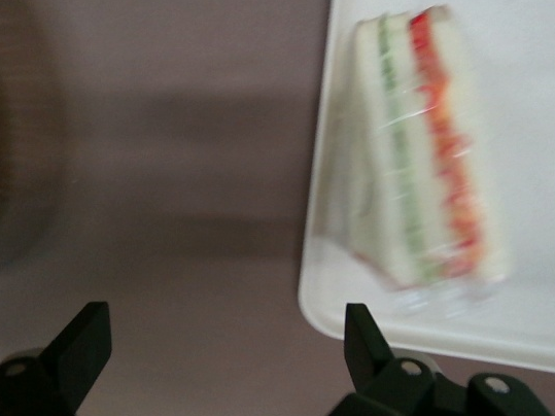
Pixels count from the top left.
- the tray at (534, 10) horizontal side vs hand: right
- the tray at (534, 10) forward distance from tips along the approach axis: 7.1 cm
